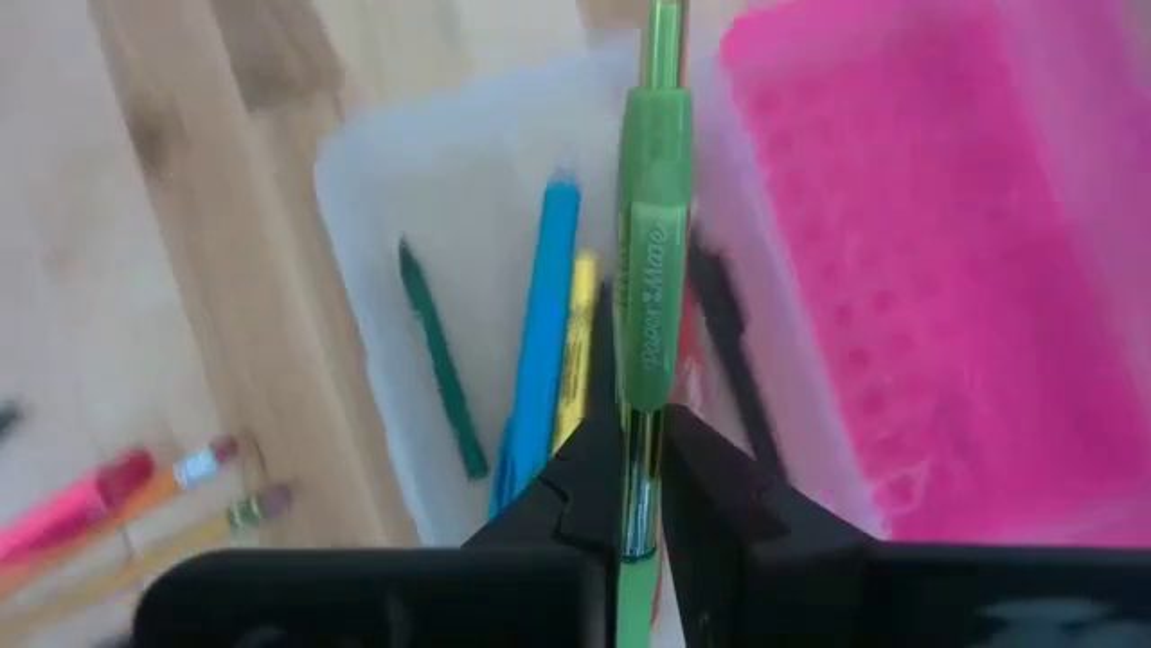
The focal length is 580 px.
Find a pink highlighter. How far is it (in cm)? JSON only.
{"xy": [94, 497], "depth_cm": 20.1}
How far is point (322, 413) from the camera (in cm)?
21.2
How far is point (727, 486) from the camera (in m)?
0.072
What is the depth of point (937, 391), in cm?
21.3
